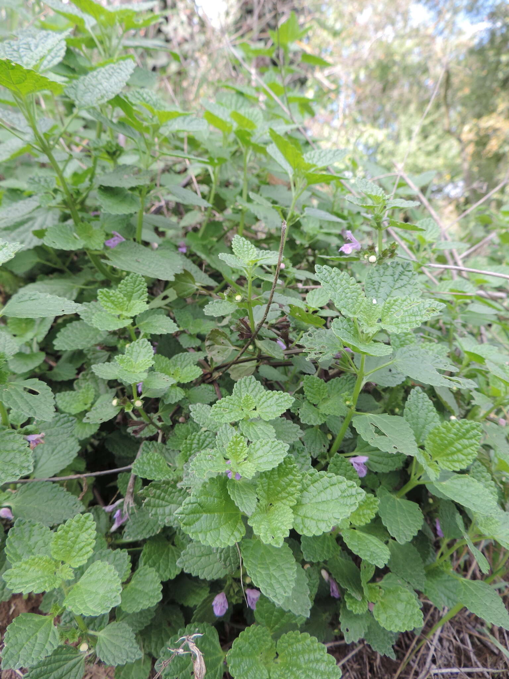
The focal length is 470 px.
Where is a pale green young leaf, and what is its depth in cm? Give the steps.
Pixel: (324, 502)
Edge pixels: (294, 526), (351, 481)
Span in pixels = sqrt((351 - 294)**2 + (526 - 481)**2) = 73 px
Actual span ~ 4.0 cm
Distance = focal length * actual span / span in pixels = 470 * 4.0 / 73 = 25.8 cm
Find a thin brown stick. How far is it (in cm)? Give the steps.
Pixel: (269, 302)
Edge pixels: (216, 377), (285, 222)
Span in pixels = sqrt((285 - 216)**2 + (377 - 222)**2) = 170 px
Actual span ~ 11.6 cm
Distance = focal length * actual span / span in pixels = 470 * 11.6 / 170 = 32.1 cm
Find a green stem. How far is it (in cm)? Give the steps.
Pixel: (351, 409)
Edge pixels: (330, 458), (365, 356)
Span in pixels = sqrt((365 - 330)**2 + (458 - 356)**2) = 108 px
Actual span ~ 7.0 cm
Distance = focal length * actual span / span in pixels = 470 * 7.0 / 108 = 30.5 cm
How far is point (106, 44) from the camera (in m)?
0.446
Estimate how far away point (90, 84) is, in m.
0.354
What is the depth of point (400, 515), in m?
0.300
